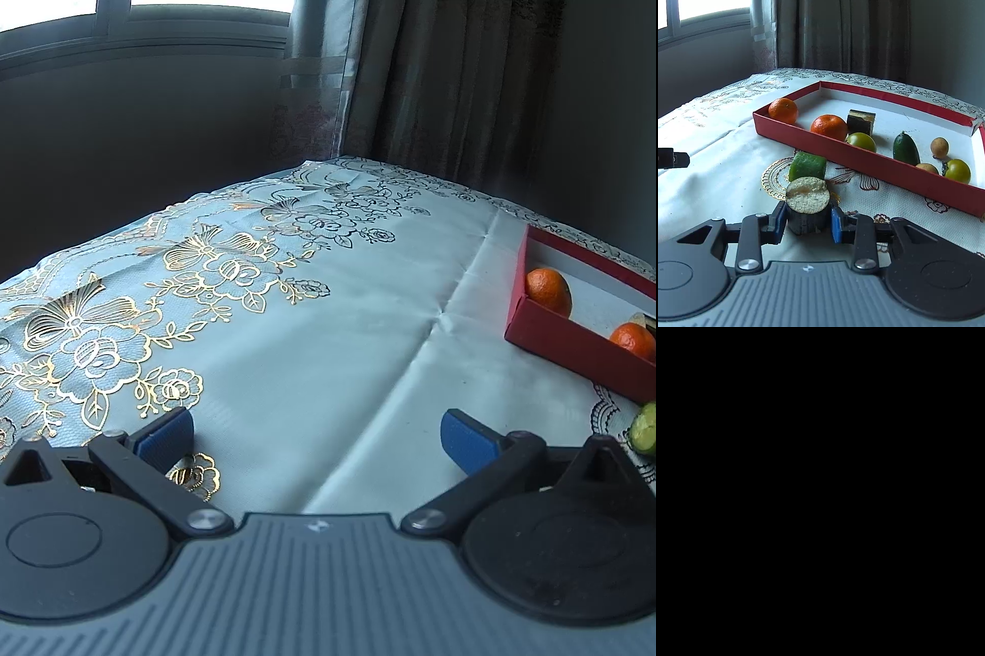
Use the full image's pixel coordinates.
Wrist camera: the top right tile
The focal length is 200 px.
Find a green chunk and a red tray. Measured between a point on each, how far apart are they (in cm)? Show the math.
Green chunk: pixel (808, 166), depth ≈ 18.1 cm
Red tray: pixel (873, 165), depth ≈ 19.1 cm
Difference across the image ≈ 6.5 cm
Depth difference = 19.1 - 18.1 = 1.0 cm
Straight-line distance = √(difference across the image² + depth difference²) = √(6.5² + 1.0²) = 6.6 cm
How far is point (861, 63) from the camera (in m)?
0.871
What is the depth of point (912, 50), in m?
0.971
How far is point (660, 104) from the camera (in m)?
0.705
